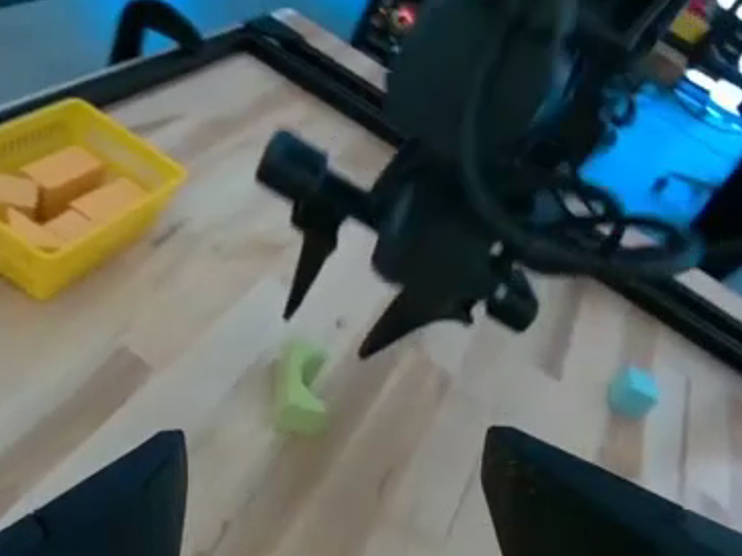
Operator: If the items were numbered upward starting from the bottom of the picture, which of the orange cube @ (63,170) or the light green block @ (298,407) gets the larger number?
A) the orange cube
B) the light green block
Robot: A)
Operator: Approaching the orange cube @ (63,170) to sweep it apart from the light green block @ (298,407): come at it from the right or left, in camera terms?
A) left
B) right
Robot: B)
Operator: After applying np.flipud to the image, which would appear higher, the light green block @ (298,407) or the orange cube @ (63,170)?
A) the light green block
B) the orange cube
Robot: A)
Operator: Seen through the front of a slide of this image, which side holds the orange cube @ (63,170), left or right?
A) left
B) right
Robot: A)
